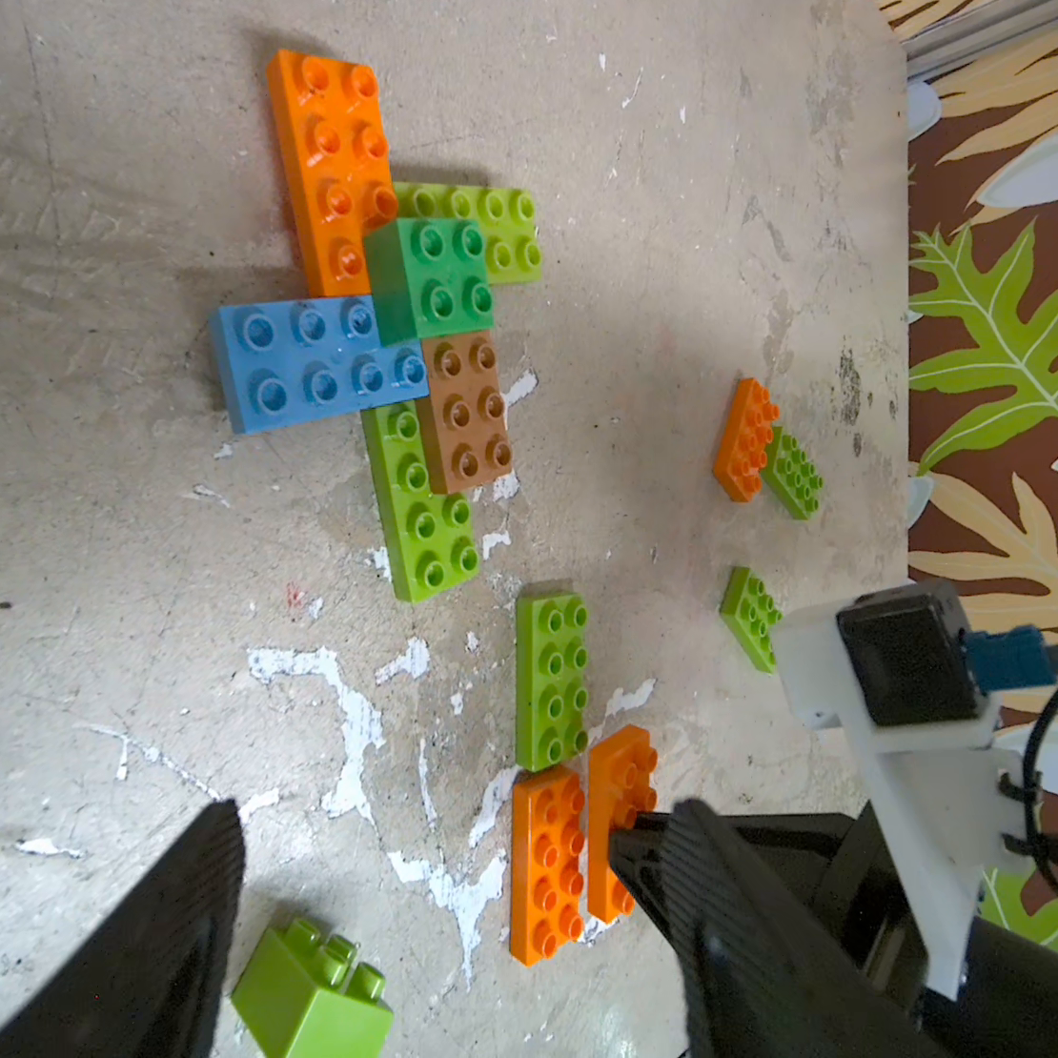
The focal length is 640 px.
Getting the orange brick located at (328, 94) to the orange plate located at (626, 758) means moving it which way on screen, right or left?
Right
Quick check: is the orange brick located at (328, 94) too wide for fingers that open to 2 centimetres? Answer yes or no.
Yes
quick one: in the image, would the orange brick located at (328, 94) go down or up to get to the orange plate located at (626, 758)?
Down
